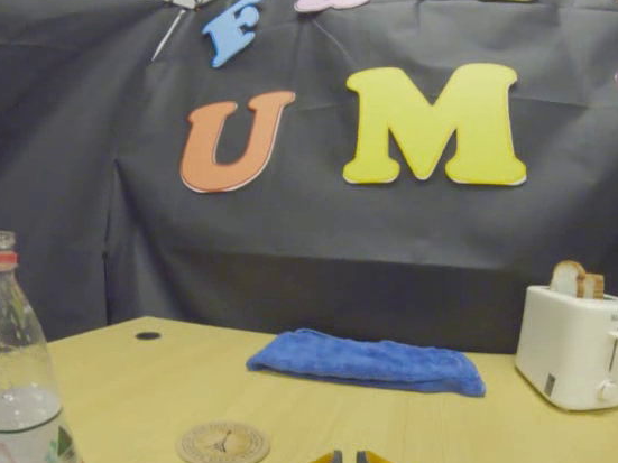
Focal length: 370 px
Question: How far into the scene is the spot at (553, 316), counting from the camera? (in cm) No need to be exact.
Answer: Maybe 40 cm.

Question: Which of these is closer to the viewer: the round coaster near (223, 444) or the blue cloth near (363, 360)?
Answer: The round coaster is in front.

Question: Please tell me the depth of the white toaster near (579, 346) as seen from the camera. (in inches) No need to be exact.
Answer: Around 13 in.

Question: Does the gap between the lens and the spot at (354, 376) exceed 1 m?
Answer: No.

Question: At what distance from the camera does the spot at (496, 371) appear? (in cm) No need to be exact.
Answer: 49 cm, roughly.

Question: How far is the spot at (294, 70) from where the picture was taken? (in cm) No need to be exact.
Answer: Around 85 cm.

